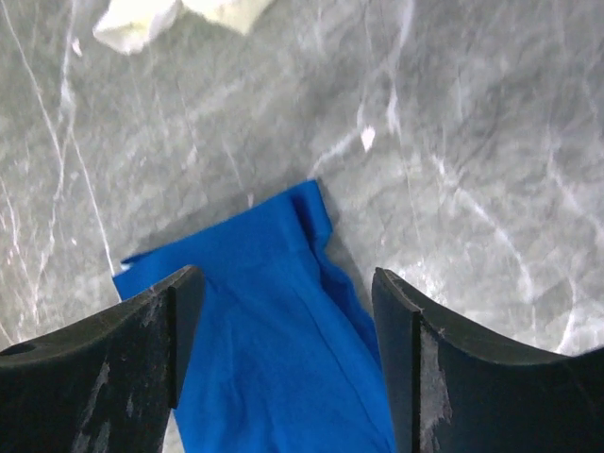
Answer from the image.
Query: Which one's nearer, pixel (131,279) or pixel (176,29)?
Result: That's pixel (176,29).
Query: How far is pixel (354,306) away from pixel (336,105), in centimeters?
Result: Looks like 10.6 cm.
Query: Q: distance between pixel (176,29) and pixel (131,279), in centimeters?
Result: 16.1 cm or so.
Query: camera to pixel (336,105) distance pls
(in centimeters)
Result: 20.4 cm from the camera.
